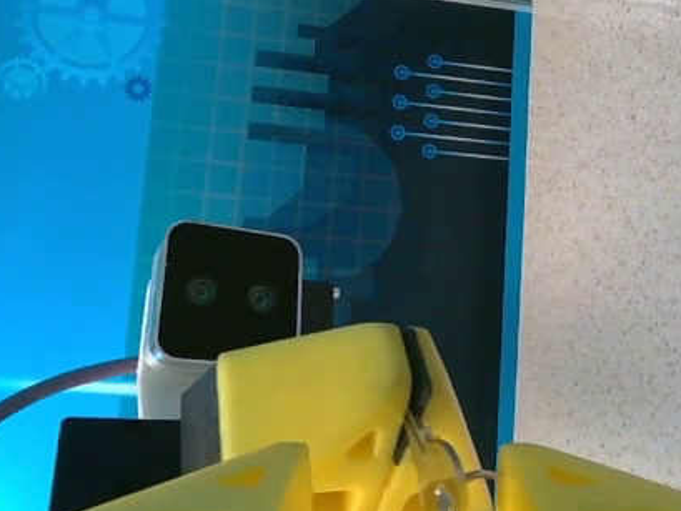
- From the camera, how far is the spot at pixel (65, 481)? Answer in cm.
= 15.5
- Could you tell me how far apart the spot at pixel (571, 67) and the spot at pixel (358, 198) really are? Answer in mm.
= 276
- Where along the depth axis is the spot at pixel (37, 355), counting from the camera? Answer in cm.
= 70.5
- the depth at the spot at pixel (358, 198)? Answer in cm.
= 74.7
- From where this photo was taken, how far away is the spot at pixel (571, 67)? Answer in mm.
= 580
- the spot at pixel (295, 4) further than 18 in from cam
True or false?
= True
